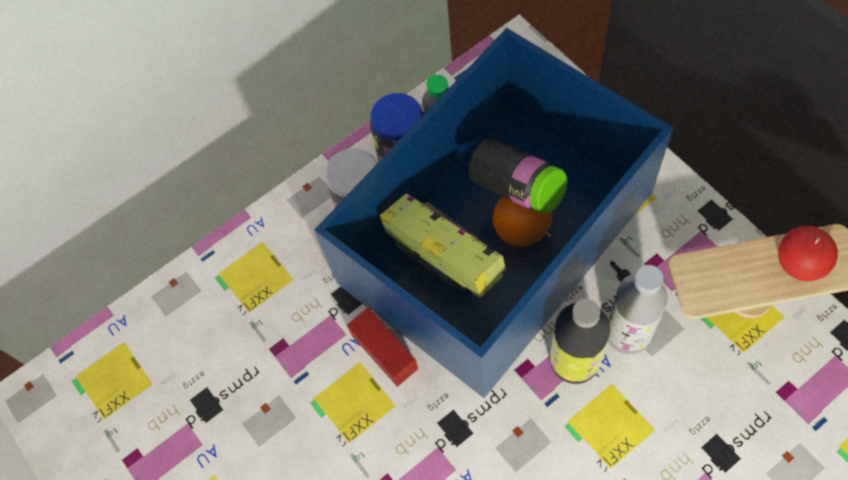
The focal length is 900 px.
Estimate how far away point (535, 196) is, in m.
1.12
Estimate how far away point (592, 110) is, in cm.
119.7
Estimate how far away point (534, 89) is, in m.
1.26
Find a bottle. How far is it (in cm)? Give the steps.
Position in the image: (579, 341)
Opposite edges: (553, 337), (606, 345)
Size in the image = √((606 − 553)² + (345 − 337)²) = 54 px
Real size ≈ 6.1 cm
Depth = focal length × real size / size in the image = 900 × 6.1 / 54 = 101.7 cm
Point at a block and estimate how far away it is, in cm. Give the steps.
Position in the image: (382, 347)
Opposite edges: (356, 317), (409, 376)
Size in the image = √((409 − 356)² + (376 − 317)²) = 79 px
Real size ≈ 10.3 cm
Depth = focal length × real size / size in the image = 900 × 10.3 / 79 = 117.3 cm
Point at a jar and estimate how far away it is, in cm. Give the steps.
Position in the image: (517, 175)
Opposite edges: (471, 156), (562, 195)
Size in the image = √((562 − 471)² + (195 − 156)²) = 99 px
Real size ≈ 13.0 cm
Depth = focal length × real size / size in the image = 900 × 13.0 / 99 = 118.2 cm
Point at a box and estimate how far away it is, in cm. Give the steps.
Position in the image: (444, 245)
Opposite edges: (430, 262), (455, 226)
Size in the image = √((455 − 430)² + (262 − 226)²) = 44 px
Real size ≈ 5.5 cm
Depth = focal length × real size / size in the image = 900 × 5.5 / 44 = 112.5 cm
